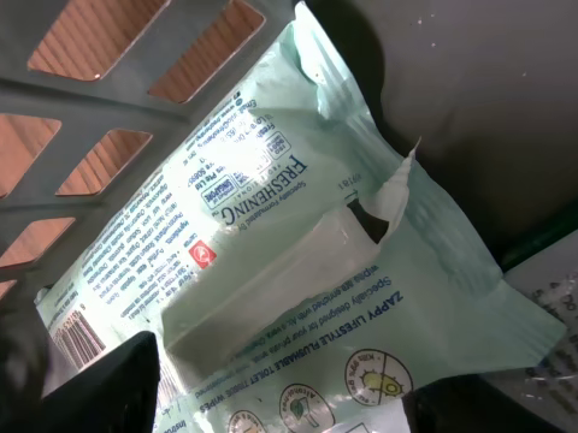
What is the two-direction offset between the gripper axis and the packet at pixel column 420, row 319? Adjust 0.029 m right and 0.021 m up.
